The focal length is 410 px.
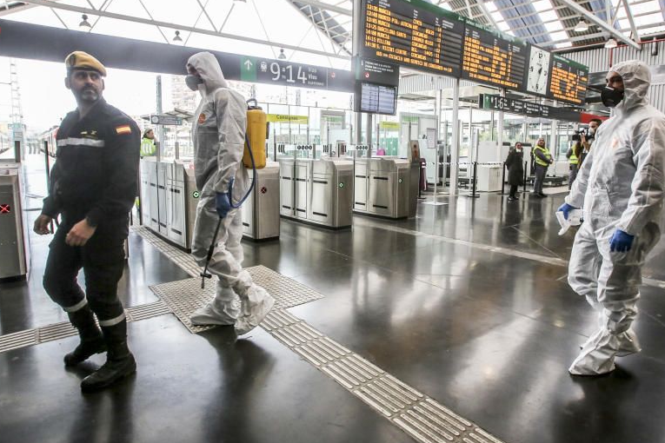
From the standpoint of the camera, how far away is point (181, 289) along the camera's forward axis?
3797mm

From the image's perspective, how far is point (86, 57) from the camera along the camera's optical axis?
2.10 m

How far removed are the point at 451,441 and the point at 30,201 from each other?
32.4 ft

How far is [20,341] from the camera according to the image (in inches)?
110

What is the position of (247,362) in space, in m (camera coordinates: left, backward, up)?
(0.51, -2.56, -0.85)

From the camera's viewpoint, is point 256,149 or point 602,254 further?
point 256,149

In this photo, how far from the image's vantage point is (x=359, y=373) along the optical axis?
2.45m

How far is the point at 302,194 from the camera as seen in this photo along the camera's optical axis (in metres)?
7.11

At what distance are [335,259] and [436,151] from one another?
8171 mm

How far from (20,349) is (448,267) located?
383 cm

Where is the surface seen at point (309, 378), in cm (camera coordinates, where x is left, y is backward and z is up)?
(13, -240, -89)

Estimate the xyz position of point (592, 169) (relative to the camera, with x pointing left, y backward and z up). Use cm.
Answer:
(-163, -252, 33)

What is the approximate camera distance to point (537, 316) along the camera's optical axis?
3333 mm

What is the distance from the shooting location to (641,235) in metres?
2.23

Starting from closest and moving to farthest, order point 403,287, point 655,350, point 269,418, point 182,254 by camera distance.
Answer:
point 269,418, point 655,350, point 403,287, point 182,254

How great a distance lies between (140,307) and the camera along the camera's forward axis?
11.1 feet

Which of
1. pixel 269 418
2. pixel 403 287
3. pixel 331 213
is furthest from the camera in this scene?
pixel 331 213

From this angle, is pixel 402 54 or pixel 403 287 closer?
pixel 403 287

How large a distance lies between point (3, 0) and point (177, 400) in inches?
731

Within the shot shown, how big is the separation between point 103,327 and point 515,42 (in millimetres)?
9990

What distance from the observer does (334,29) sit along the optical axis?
21032 millimetres

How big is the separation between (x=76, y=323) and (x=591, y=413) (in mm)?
2825
